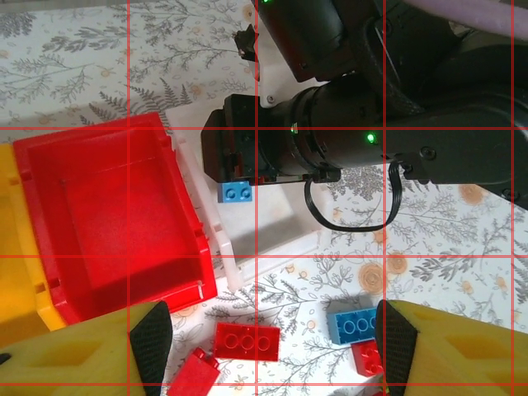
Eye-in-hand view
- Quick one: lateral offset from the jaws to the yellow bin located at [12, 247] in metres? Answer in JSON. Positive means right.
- {"right_m": -0.245}
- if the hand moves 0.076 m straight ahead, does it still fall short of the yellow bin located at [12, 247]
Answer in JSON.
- {"value": true}
